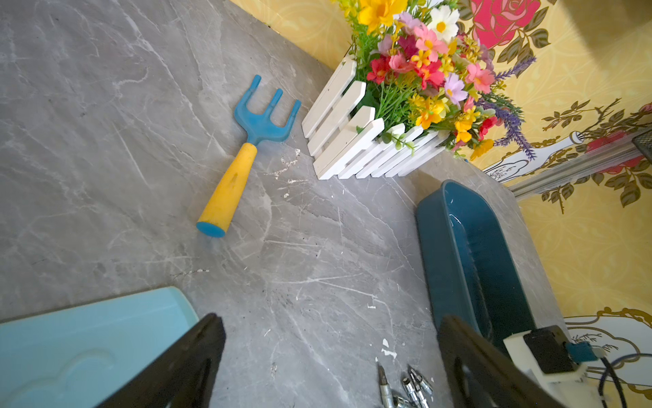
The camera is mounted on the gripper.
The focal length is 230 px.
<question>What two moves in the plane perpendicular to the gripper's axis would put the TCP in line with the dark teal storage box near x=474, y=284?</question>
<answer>Right: 10.3 in, then down: 8.8 in</answer>
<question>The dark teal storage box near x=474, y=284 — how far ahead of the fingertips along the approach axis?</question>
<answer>Roughly 9.3 in</answer>
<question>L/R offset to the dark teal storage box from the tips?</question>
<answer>Right: 10.3 in</answer>
